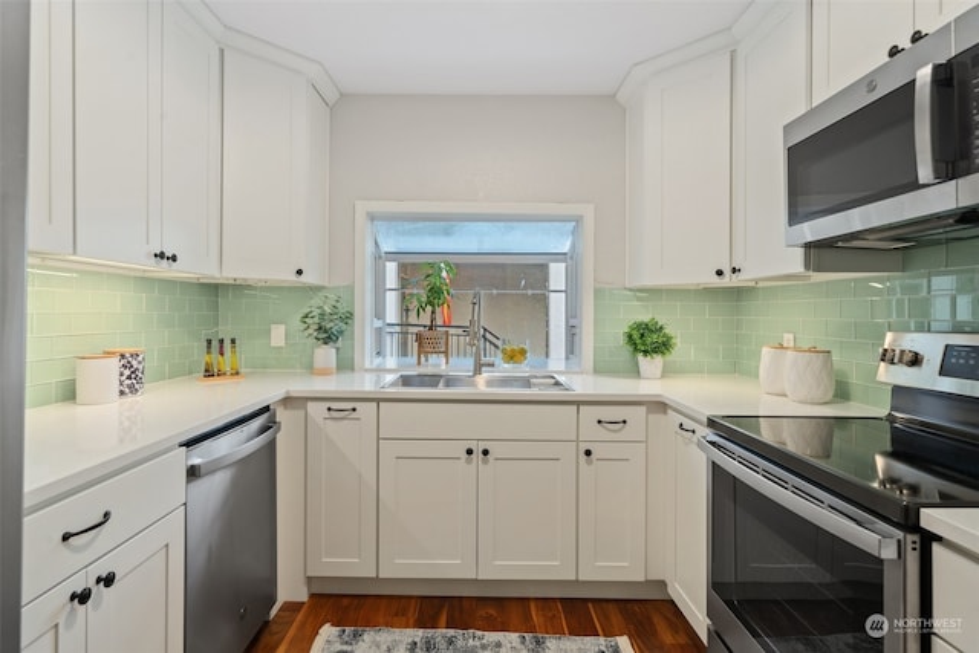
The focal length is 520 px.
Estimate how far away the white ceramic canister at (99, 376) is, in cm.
178.1
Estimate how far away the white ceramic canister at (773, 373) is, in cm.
210.0
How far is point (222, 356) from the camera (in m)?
2.504
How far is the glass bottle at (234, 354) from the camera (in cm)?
258.0
